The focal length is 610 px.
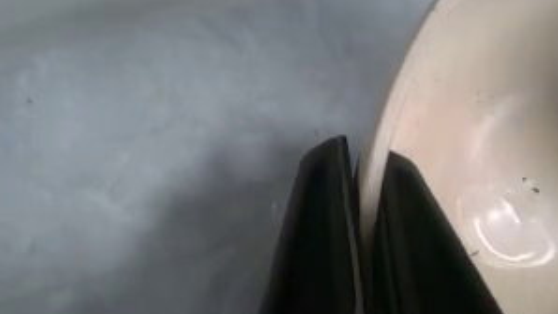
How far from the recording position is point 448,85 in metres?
0.14

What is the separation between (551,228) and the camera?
0.16 metres

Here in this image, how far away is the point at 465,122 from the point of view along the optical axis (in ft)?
0.49

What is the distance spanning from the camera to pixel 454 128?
15.0 centimetres

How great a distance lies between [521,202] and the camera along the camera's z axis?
158 mm

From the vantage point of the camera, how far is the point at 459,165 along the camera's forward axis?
0.15 meters

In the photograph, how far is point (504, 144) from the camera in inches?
6.16

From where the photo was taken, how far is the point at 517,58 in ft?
0.48

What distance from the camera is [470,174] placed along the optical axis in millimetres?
156
